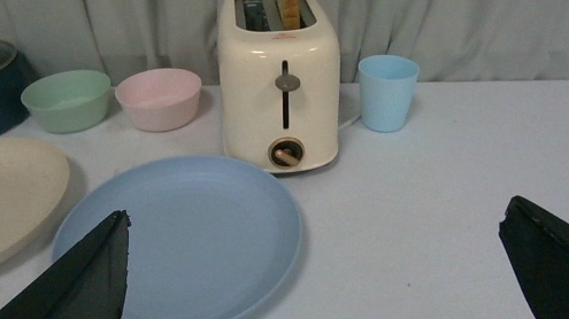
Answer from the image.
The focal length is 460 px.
Q: Figure out the length of the pale blue cup near [391, 91]. Reply in plain English.
A: End to end, the pale blue cup near [391, 91] spans about 10.2 cm.
Q: I'm wondering whether the pale blue cup near [391, 91] is less wide than 10 cm.
A: yes
Q: Can you tell me whether the pale blue cup near [391, 91] or the blue plate near [217, 226] is closer to the camera? Reply in plain English.
A: Between the blue plate near [217, 226] and the pale blue cup near [391, 91], the nearer to the camera turns out to be the blue plate.
Q: what's the real distance the toaster near [278, 74] to the pale blue cup near [391, 91]
Reply in plain English.
A: The segment joining the toaster near [278, 74] and the pale blue cup near [391, 91] has a length of 17.9 cm.
Q: what depth is the toaster near [278, 74] at
Reply in plain English.
A: The depth at the toaster near [278, 74] is 45.4 cm.
